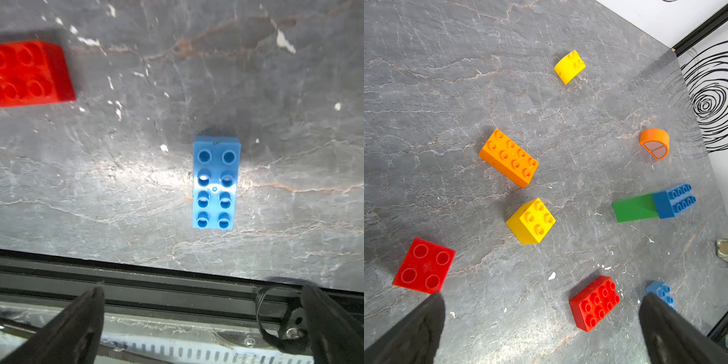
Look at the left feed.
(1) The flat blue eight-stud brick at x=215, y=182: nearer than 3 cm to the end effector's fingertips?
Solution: No.
